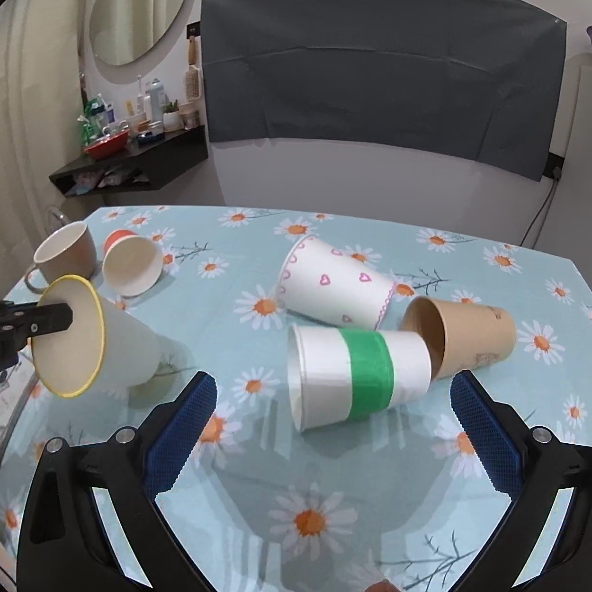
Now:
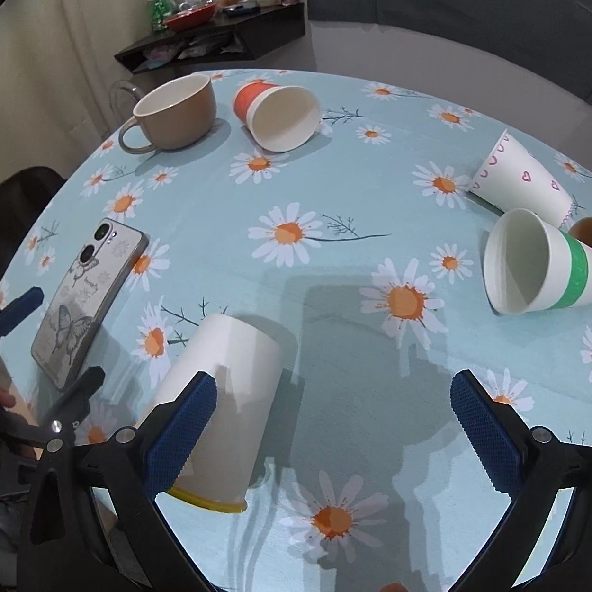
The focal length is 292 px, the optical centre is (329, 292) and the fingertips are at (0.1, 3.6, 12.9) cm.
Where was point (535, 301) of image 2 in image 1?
[305, 419]
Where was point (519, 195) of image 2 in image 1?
[321, 301]
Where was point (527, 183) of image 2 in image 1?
[326, 287]
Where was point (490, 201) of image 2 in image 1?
[305, 314]
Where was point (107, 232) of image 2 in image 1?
[16, 362]
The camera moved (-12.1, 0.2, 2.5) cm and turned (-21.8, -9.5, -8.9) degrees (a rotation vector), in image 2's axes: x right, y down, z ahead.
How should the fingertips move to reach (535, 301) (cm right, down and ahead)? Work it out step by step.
Match in image 1: (305, 419)
Lens distortion: too large to triangulate
Depth by eye ≈ 15.0 cm
Right of the camera ≈ 12.9 cm
Down from the camera ≈ 0.6 cm
From the fingertips = (right, down, depth) - fingertips = (12.9, 0.6, 15.0) - (0.1, 3.6, 12.9) = (12.8, -3.0, 2.1) cm
If I closed now, would that point be between the fingertips? no
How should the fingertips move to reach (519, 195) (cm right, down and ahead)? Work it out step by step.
Match in image 1: (321, 301)
Lens distortion: too large to triangulate
Depth by eye ≈ 19.7 cm
Right of the camera ≈ 15.9 cm
Down from the camera ≈ -8.1 cm
From the fingertips = (right, down, depth) - fingertips = (15.9, -8.1, 19.7) - (0.1, 3.6, 12.9) = (15.8, -11.7, 6.8) cm
If I closed now, would that point be between the fingertips? no
